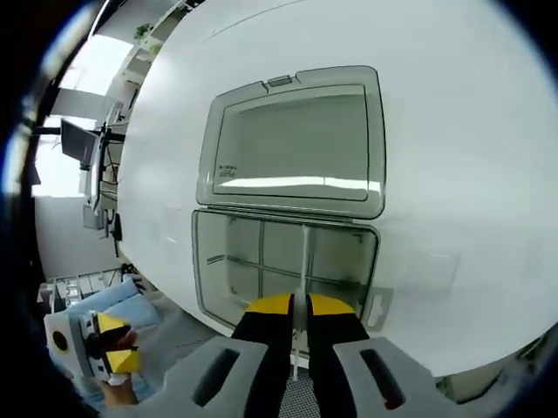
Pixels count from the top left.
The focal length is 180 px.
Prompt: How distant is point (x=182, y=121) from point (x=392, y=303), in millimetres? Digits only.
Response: 386

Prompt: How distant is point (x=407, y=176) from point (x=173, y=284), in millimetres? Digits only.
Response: 384

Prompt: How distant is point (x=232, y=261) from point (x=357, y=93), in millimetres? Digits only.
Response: 210

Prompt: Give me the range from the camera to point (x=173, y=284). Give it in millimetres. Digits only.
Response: 268

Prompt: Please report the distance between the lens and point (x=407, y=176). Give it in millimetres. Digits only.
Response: 130

